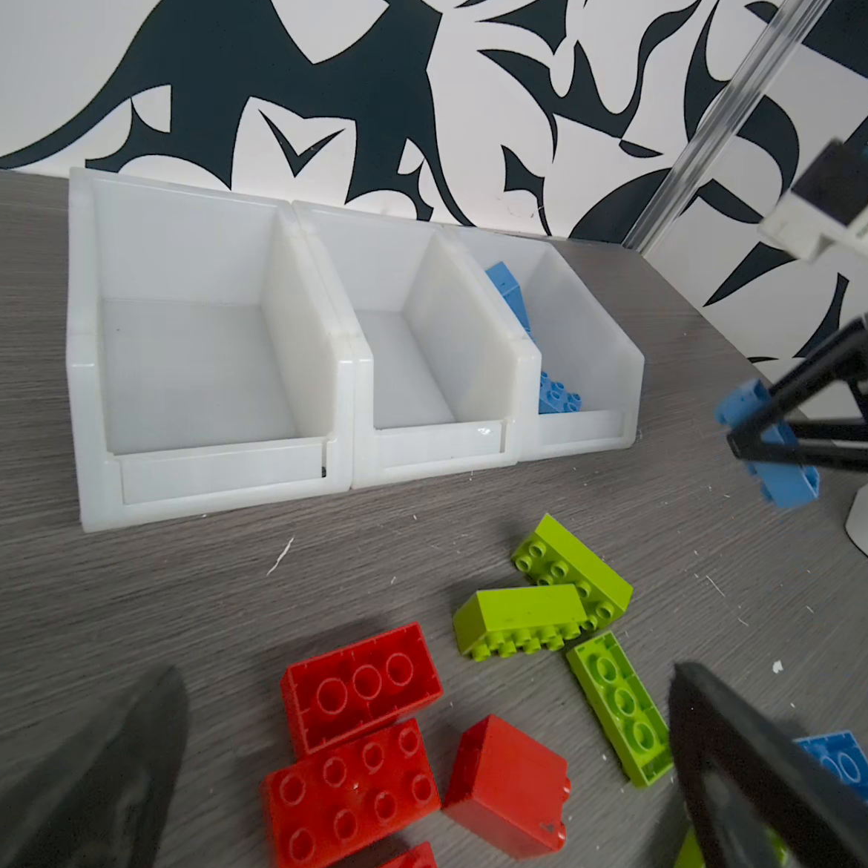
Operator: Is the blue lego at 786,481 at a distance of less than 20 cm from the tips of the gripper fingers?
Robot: no
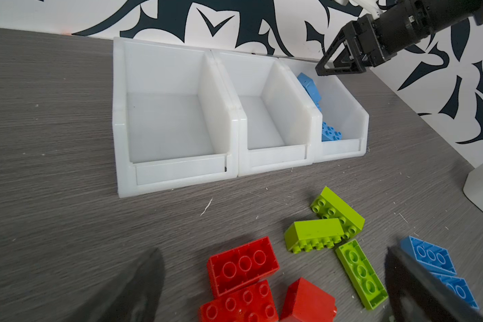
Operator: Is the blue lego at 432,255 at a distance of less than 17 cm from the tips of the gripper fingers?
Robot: no
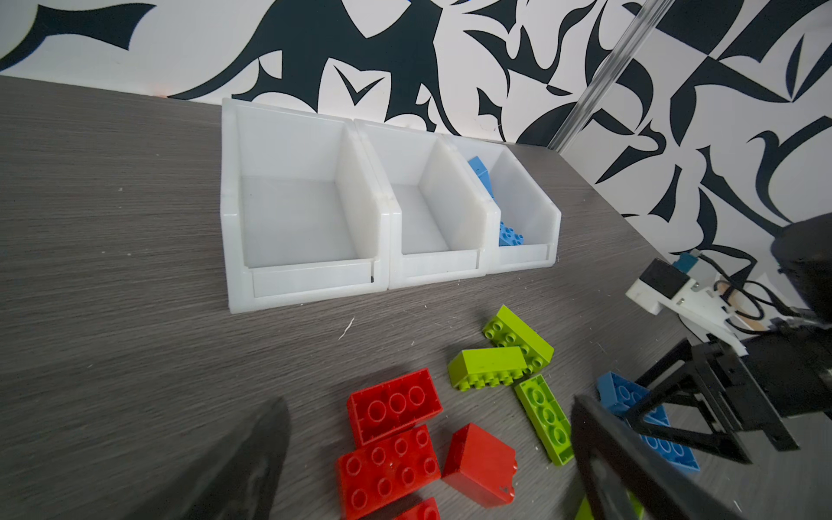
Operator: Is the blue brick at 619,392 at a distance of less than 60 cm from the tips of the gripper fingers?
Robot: yes
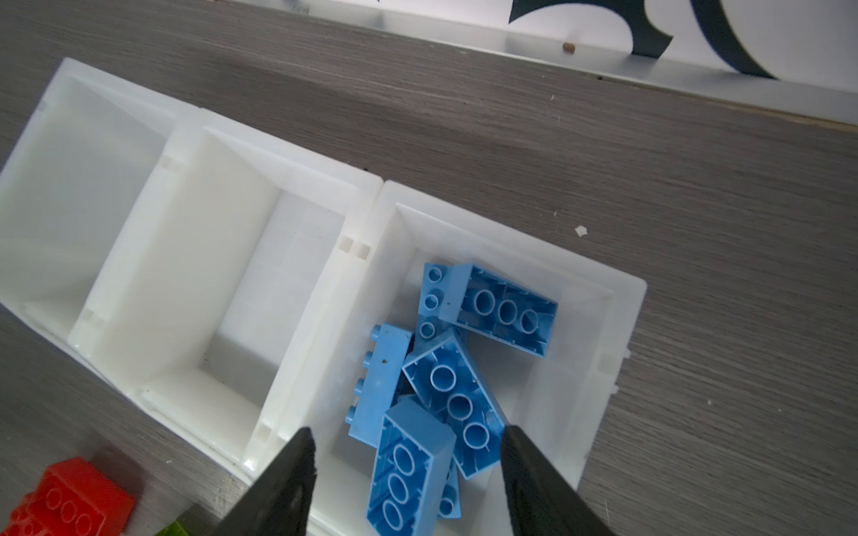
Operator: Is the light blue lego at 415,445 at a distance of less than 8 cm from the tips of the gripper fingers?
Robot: yes
